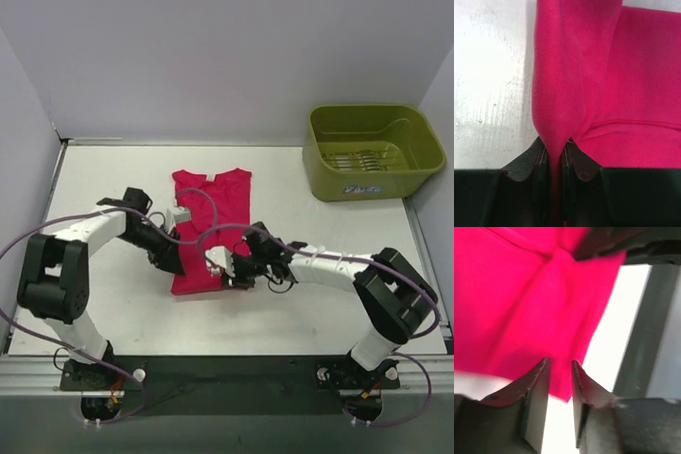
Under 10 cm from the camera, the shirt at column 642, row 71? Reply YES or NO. NO
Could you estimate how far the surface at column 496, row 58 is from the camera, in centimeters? The depth is 17.2 cm.
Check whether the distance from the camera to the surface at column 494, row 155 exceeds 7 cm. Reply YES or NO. YES
